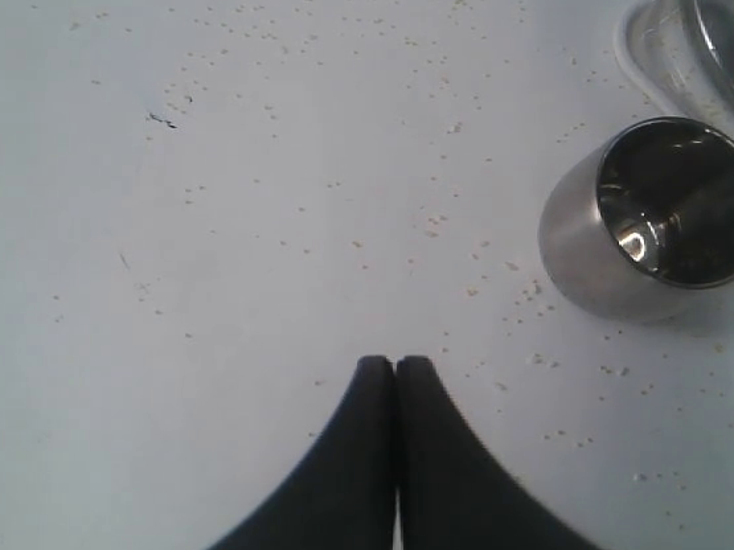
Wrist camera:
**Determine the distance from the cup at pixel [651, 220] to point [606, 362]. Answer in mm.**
About 68 mm, straight-line.

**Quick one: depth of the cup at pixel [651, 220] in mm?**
Looks like 295 mm.

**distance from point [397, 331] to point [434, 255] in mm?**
Best guess: 40 mm.

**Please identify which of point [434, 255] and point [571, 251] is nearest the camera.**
It's point [571, 251].

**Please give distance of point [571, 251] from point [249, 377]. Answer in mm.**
I'd say 145 mm.

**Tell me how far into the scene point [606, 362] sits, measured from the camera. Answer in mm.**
Around 296 mm.

